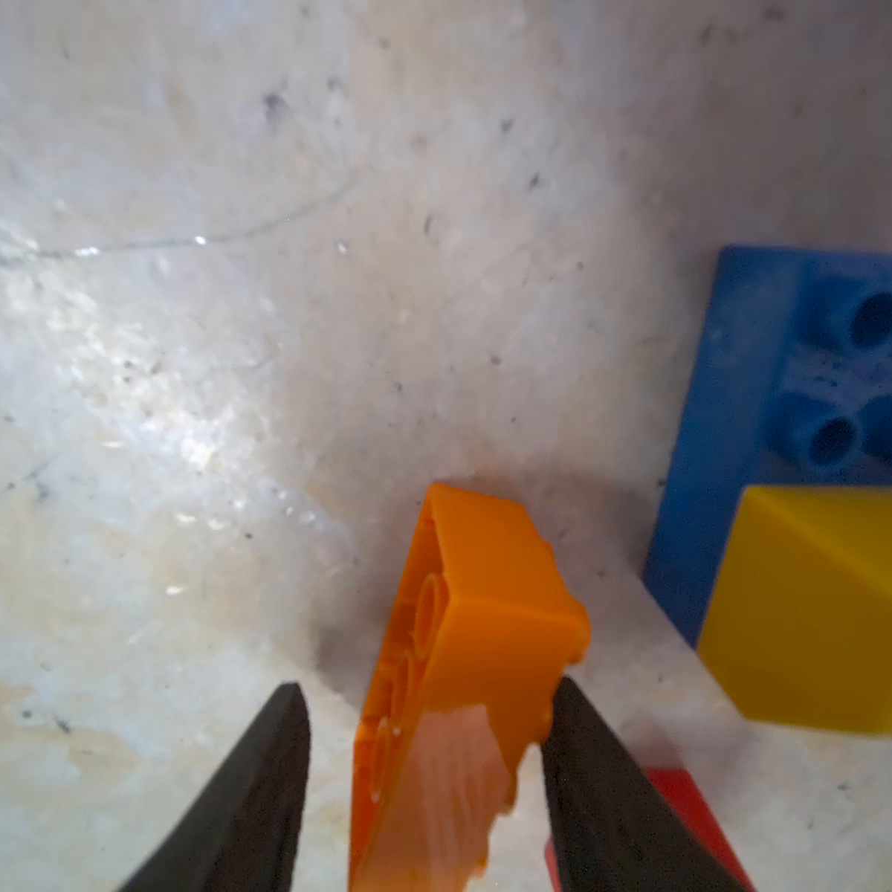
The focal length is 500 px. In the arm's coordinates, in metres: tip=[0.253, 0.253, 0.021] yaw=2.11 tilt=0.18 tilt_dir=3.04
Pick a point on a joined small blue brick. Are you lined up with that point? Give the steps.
Joined small blue brick: pixel (843, 342)
Going straight down, the gripper lands at: (422, 723)
Gap right in the picture ≈ 0.056 m
Gap up in the picture ≈ 0.068 m
Picture right, in the arm's axes = (cos(yaw), sin(yaw)) = (cos(2.11), sin(2.11)) = (-0.513, 0.858)
Picture up, in the arm's axes = (-sin(yaw), cos(yaw)) = (-0.858, -0.513)
Move = gap right × picture right + gap up × picture up = 0.056 × (-0.513, 0.858) + 0.068 × (-0.858, -0.513) = (-0.087, 0.013) m
Goal = tip + move = (0.253, 0.253) + (-0.087, 0.013) = (0.166, 0.266) m
Length of the move = √((-0.087)² + 0.013²) = 0.088 m
Lined up (within 0.02 m)? 0.088 ≥ 0.02, so no
